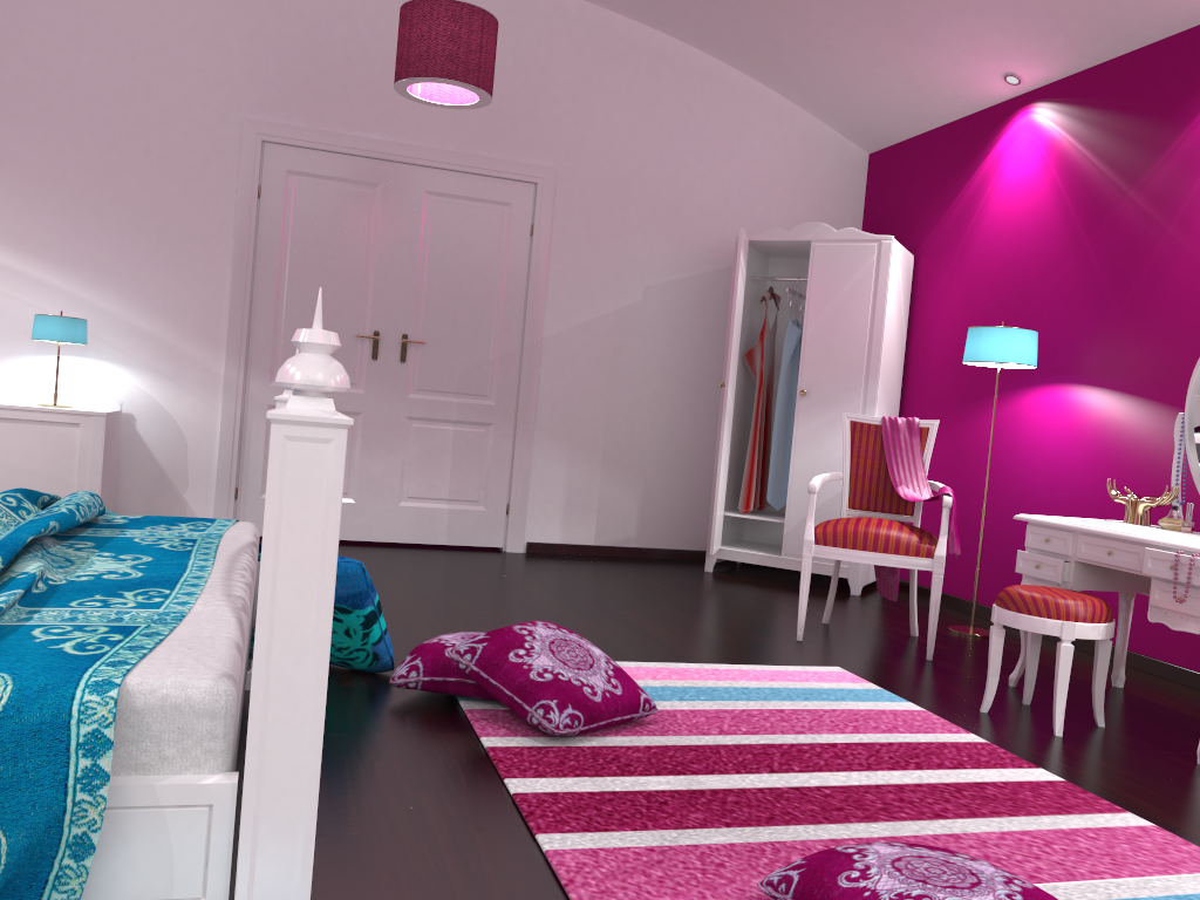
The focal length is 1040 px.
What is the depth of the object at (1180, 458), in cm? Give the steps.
Opposite edges: (1183, 411), (1178, 505)
Actual size: about 31.8 cm
Size in pixels = sqrt((1183 - 1178)^2 + (505 - 411)^2) = 94 px
Depth = focal length * actual size / size in pixels = 1040 * 31.8 / 94 = 351.8 cm
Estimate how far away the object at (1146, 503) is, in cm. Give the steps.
Opposite edges: (1106, 485), (1178, 494)
Actual size: about 24.7 cm
Size in pixels = sqrt((1178 - 1106)^2 + (494 - 485)^2) = 73 px
Depth = focal length * actual size / size in pixels = 1040 * 24.7 / 73 = 351.9 cm
